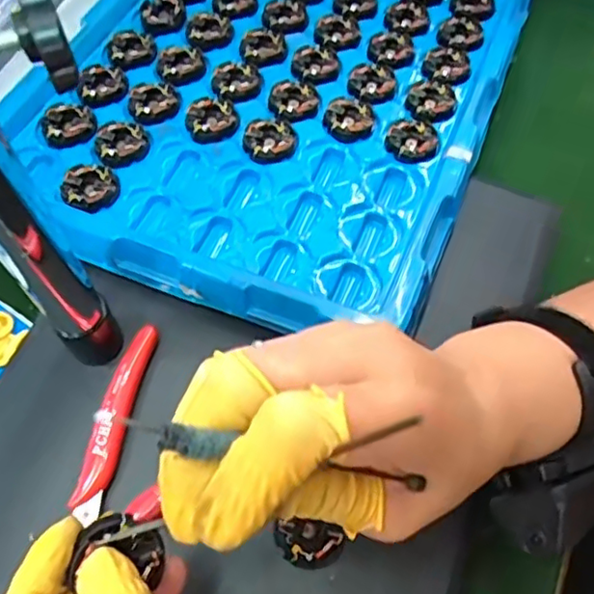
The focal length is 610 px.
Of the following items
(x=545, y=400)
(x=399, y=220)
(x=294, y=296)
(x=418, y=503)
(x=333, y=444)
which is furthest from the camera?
(x=399, y=220)

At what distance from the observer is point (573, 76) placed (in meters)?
0.454

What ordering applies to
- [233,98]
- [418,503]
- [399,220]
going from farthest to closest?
[233,98]
[399,220]
[418,503]

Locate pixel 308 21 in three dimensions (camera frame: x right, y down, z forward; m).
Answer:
(0.008, -0.198, 0.440)

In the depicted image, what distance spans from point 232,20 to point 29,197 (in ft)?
0.671

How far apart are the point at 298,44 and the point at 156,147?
0.131 meters

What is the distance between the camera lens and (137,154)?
364 millimetres

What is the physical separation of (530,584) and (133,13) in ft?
1.394

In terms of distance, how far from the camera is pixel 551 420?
9.41 inches

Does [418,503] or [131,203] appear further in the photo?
[131,203]

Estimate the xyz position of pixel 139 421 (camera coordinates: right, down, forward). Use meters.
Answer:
(-0.078, 0.062, 0.303)

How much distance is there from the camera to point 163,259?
1.042 feet

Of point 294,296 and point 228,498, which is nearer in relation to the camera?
point 228,498

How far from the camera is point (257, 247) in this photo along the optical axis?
0.335m

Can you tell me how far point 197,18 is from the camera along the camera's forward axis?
1.391 ft

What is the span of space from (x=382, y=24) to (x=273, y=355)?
34.8cm

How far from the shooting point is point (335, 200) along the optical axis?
355 millimetres

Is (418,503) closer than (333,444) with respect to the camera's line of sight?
No

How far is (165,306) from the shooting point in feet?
1.080

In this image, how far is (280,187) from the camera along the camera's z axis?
1.172ft

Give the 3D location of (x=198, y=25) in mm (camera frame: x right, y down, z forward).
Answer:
(-68, -188, 424)

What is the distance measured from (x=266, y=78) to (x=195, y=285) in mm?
165

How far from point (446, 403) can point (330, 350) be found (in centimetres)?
3.8
